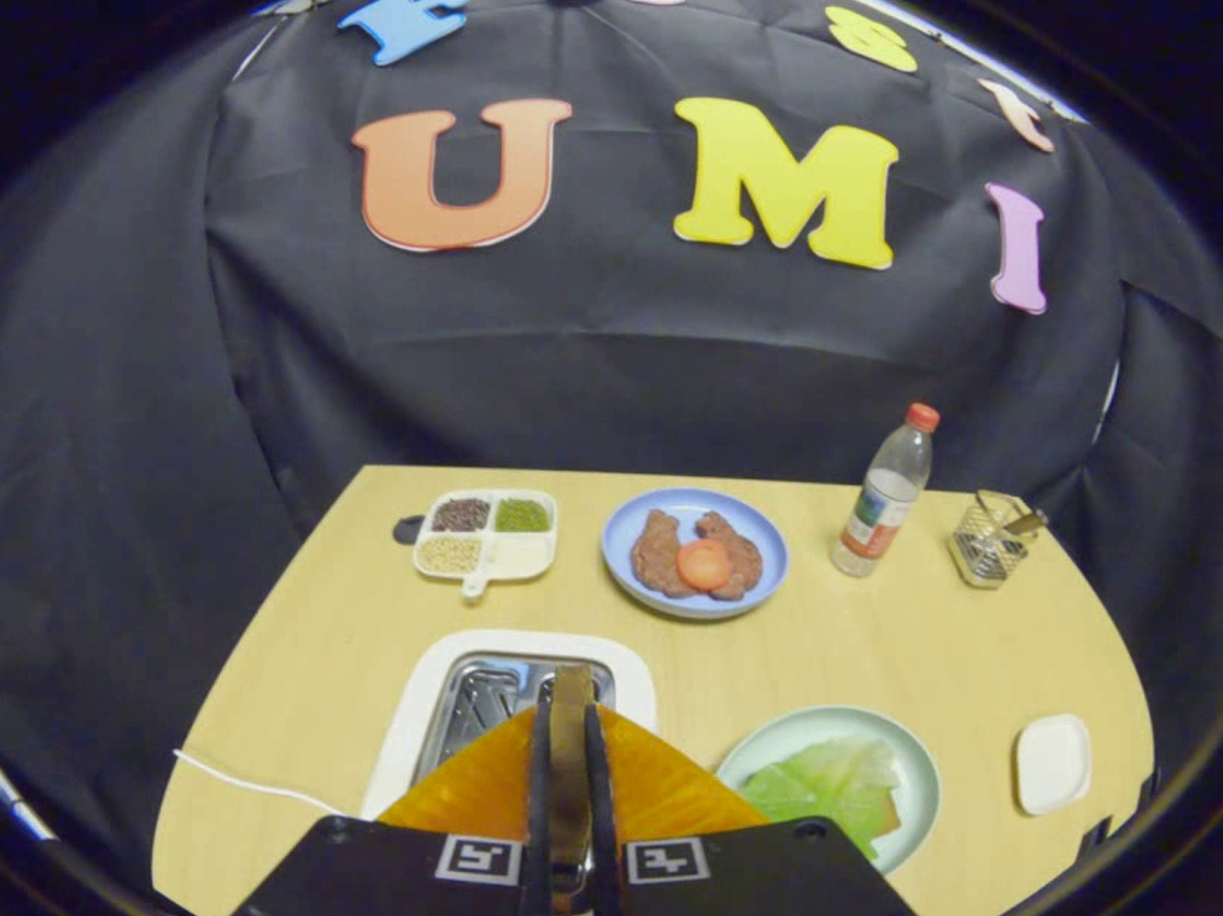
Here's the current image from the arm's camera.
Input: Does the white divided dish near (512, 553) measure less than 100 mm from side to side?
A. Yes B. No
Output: B. No
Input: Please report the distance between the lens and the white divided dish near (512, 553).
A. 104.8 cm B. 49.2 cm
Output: B. 49.2 cm
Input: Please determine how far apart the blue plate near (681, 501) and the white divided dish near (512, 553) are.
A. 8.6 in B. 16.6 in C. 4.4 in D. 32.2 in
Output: A. 8.6 in
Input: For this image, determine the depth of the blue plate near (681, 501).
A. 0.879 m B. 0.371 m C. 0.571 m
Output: C. 0.571 m
